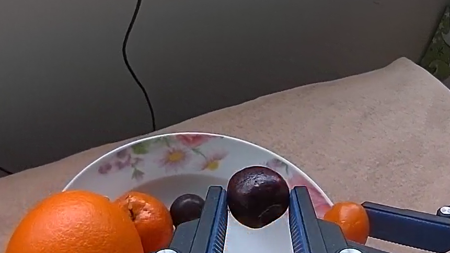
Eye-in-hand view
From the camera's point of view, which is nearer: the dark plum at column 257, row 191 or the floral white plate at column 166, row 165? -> the dark plum
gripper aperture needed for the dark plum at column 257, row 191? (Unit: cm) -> 2.2 centimeters
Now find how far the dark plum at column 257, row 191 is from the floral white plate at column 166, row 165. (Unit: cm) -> 10.5 centimeters
